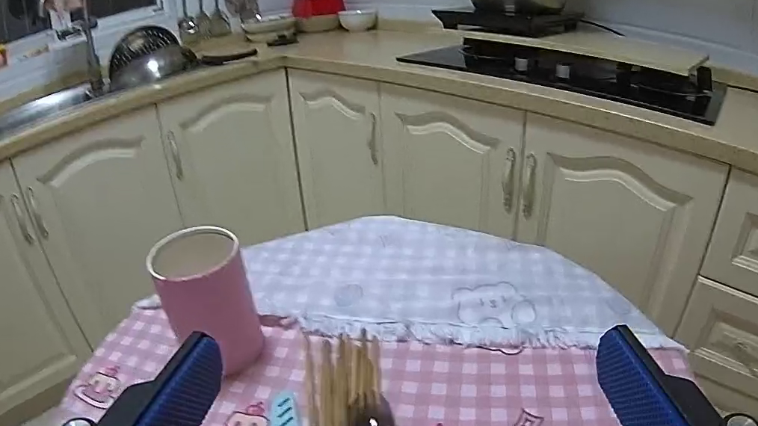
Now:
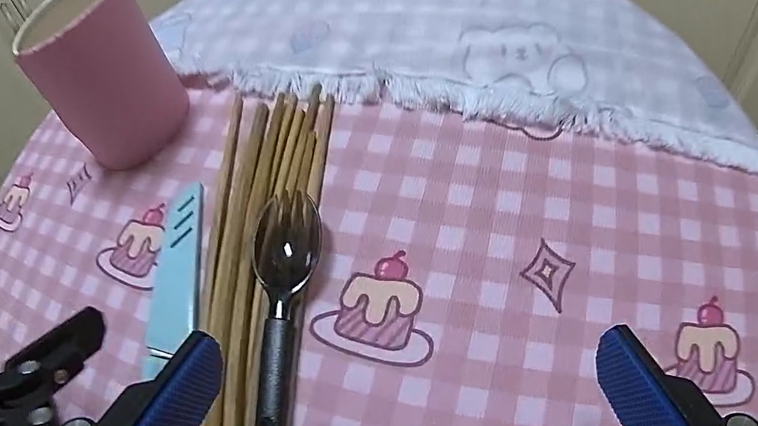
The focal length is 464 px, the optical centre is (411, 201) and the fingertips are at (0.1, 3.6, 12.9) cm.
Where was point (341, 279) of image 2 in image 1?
out of view
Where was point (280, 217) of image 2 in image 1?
[363, 406]
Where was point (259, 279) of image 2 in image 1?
out of view
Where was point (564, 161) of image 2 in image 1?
[528, 365]
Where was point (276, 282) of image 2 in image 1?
out of view
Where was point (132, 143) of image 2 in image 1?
[232, 359]
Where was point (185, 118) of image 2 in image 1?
[264, 346]
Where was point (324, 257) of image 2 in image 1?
out of view
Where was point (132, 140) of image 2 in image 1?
[232, 357]
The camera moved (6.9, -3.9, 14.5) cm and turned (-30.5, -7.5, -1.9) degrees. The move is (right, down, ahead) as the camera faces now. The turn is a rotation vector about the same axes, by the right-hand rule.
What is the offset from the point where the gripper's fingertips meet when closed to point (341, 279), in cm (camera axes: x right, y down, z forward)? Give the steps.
Same point in image 1: out of view, so can't triangulate
Depth ≈ 21.0 cm
Right of the camera = (x − centre x) × depth ÷ focal length = (341 − 411) × 21.0 ÷ 464 = -3.2 cm
Down from the camera = (y − centre y) × depth ÷ focal length = (279 − 201) × 21.0 ÷ 464 = 3.5 cm
Offset = (right, down, depth) − fingertips = (-3.2, 3.5, 21.0) − (0.1, 3.6, 12.9) = (-3.3, -0.1, 8.1) cm
Would the fingertips close on that exact spot? no
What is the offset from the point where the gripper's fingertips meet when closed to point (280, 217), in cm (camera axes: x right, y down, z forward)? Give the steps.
Same point in image 1: (363, 406)
Lens distortion: large, but it has little effect on this depth
Corrected for the turn = (363, 406) rotated by (30.5, 7.5, 1.9) degrees = (424, 146)
Shift in x = 424 − 280 = 144 px
Pixels from centre = 424 − 411 = 13 px
Depth = (focal length × move right − pixels from centre × move ahead) ÷ shift = (464 × 6.9 − 13 × 14.5) ÷ 144 = (3201.6 − 188.5) ÷ 144 = 3013.1 ÷ 144 = 20.9 cm
Right of the camera ≈ -6.1 cm
Down from the camera ≈ 0.7 cm
Offset = (right, down, depth) − fingertips = (-6.1, 0.7, 20.9) − (0.1, 3.6, 12.9) = (-6.2, -2.9, 8.0) cm
Would the fingertips close on that exact spot? no
